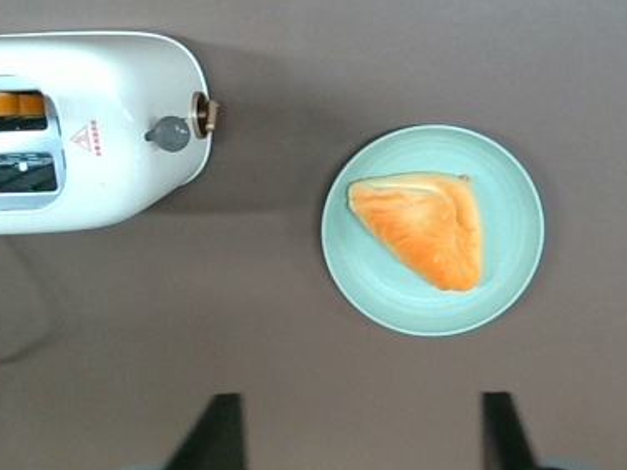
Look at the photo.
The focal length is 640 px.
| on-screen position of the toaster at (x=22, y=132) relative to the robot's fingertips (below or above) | Above. |
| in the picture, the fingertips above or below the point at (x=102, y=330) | Below. |
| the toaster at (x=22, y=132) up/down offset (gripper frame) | 5.3 centimetres up. |
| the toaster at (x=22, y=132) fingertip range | 37.4 centimetres. |
